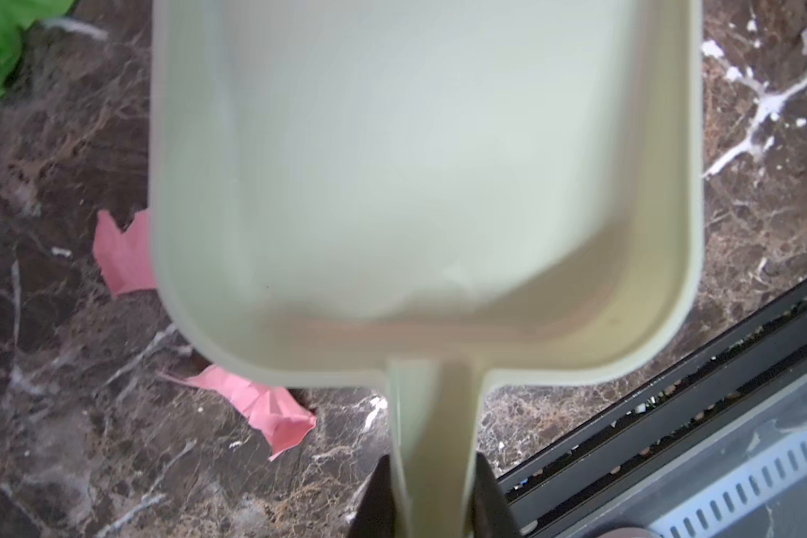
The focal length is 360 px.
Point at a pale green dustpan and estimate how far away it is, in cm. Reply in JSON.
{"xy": [418, 154], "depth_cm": 9.8}
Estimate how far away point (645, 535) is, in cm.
24.6
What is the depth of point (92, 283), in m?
0.197
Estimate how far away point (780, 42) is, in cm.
21.9
